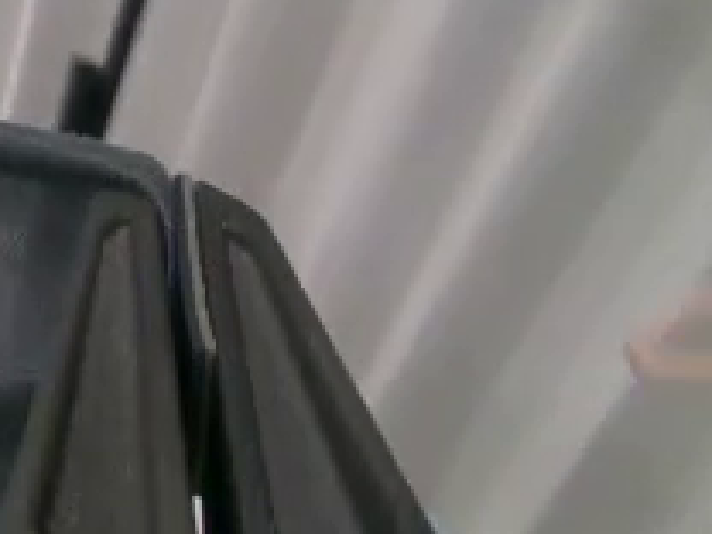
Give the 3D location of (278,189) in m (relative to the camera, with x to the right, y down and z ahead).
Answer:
(-0.114, -0.112, 1.626)

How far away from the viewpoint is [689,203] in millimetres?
1296

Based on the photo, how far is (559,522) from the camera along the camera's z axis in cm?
149.1

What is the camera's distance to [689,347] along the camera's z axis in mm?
1334

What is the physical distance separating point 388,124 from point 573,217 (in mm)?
250

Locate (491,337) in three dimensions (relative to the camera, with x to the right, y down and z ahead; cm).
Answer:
(16.0, 8.7, 147.5)

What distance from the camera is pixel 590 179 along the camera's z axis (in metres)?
1.347

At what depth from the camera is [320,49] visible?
1513 mm

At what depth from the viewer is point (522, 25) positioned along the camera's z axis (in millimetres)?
1332

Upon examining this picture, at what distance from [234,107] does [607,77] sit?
516mm

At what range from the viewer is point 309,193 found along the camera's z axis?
1.581 m

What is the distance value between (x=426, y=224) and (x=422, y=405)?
244mm

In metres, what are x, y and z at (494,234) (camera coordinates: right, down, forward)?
(0.156, -0.040, 1.403)

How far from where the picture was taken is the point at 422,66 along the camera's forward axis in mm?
1401

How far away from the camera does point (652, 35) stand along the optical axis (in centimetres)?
125.8
